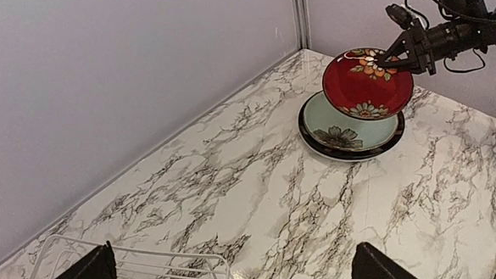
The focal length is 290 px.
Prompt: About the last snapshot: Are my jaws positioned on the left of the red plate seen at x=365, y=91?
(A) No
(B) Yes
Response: B

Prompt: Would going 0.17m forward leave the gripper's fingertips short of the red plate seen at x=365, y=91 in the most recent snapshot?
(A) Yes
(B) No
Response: A

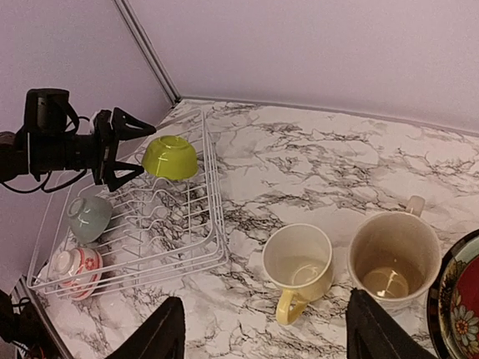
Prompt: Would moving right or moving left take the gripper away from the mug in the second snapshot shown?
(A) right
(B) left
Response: B

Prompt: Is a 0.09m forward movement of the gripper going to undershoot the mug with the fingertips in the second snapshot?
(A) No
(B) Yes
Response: B

